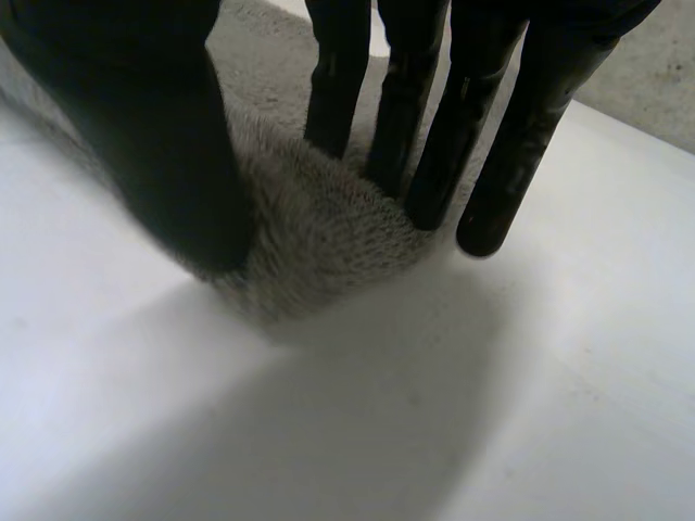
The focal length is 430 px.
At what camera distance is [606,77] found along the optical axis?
0.559 metres

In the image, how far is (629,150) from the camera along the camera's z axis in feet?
1.565

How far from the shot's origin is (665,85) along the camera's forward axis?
52.2 centimetres

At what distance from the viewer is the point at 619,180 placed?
1.361 ft

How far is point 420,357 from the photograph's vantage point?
24.3cm

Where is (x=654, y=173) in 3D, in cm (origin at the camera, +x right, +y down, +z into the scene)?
(32.7, -8.8, 44.6)

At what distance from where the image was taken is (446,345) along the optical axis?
0.251 metres

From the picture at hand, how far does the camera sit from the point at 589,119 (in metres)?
0.526

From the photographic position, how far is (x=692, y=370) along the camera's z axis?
0.269 metres

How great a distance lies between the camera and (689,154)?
19.99 inches

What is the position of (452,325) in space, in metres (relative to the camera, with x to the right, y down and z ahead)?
(0.066, 0.042, 0.261)
